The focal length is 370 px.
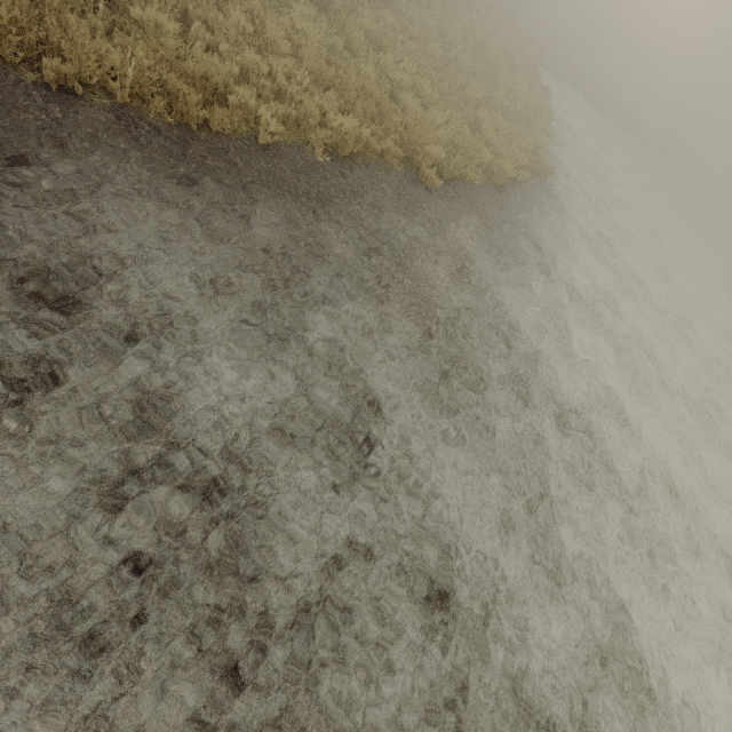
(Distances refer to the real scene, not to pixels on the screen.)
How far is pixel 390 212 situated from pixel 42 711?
7894 millimetres

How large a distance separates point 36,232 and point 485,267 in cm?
788

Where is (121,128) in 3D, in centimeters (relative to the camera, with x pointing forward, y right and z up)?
(492, -328, 319)

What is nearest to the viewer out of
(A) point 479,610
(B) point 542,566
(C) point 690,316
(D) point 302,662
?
(D) point 302,662

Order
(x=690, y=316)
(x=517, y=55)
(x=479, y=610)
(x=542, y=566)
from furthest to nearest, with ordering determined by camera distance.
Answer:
(x=517, y=55) → (x=690, y=316) → (x=542, y=566) → (x=479, y=610)

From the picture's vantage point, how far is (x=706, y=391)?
1304cm

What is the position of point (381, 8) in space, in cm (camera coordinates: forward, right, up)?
(1348, 57, 1316)

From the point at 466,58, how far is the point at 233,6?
12.7 metres

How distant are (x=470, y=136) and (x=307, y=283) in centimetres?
895

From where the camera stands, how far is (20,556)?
2.71m

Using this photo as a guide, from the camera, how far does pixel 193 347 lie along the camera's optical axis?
409cm

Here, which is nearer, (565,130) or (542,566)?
(542,566)

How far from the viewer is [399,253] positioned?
699 cm

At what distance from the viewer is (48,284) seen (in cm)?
363

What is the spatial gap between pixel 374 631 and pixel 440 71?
1656cm

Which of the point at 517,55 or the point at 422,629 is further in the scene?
the point at 517,55

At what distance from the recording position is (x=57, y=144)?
4344 mm

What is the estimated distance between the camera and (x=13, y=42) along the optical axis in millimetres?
4422

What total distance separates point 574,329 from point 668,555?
523cm

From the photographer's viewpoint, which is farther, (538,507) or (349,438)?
(538,507)

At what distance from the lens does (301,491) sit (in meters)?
3.97

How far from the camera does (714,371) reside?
48.7ft
